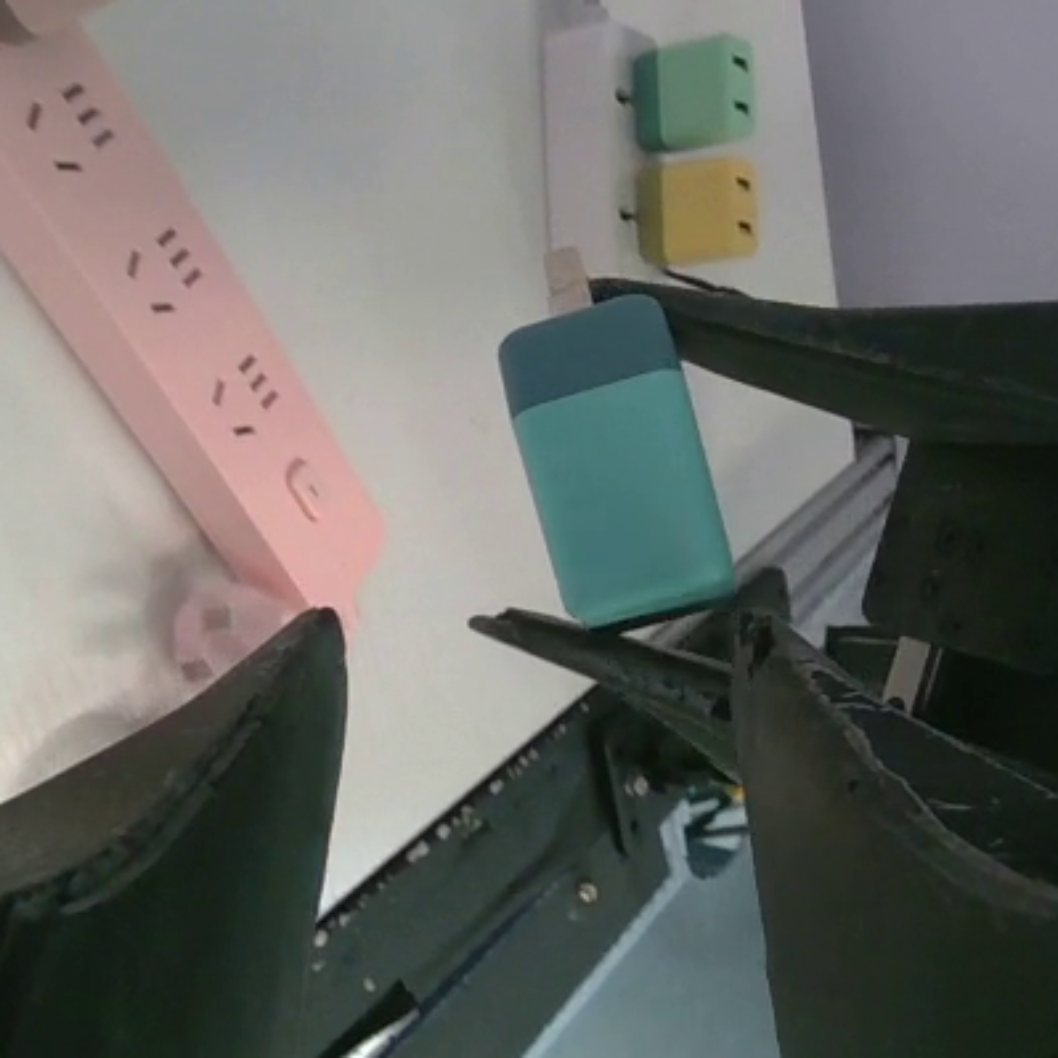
If this photo were mirrored by mistake, on which side of the pink power strip would the plug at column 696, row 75 appear, right or left? Answer: Left.
If this photo were printed on clear film and viewed from the back, would the pink power strip be on the right or left of the plug? Answer: Right.
When rendering a z-buffer whose values increase with distance from the camera, which has the larger value, the pink power strip or the plug? Answer: The plug.
